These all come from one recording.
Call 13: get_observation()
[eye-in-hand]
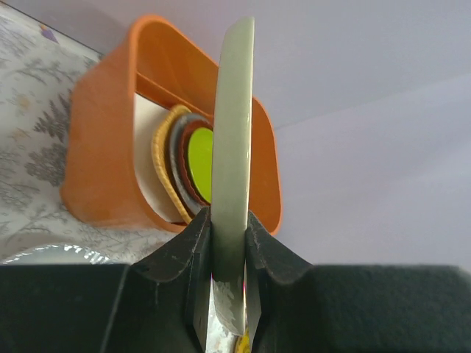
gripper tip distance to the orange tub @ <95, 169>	23 cm.
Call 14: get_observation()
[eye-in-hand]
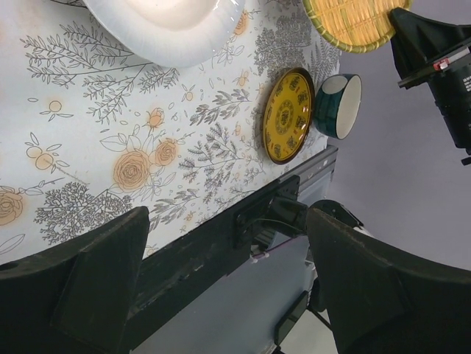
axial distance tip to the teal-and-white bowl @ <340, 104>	32 cm.
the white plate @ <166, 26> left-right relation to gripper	Left.
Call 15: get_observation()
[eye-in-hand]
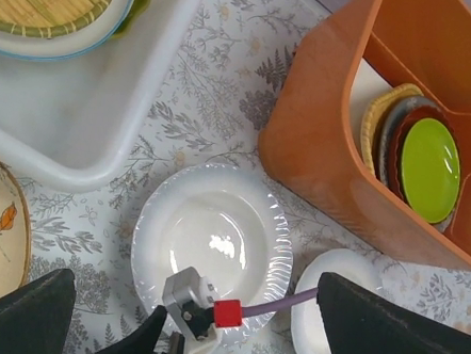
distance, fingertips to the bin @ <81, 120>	33 cm.
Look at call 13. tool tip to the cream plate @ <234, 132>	5 cm.
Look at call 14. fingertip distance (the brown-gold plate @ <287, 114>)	35 cm.
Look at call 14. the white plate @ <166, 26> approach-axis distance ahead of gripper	16 cm.
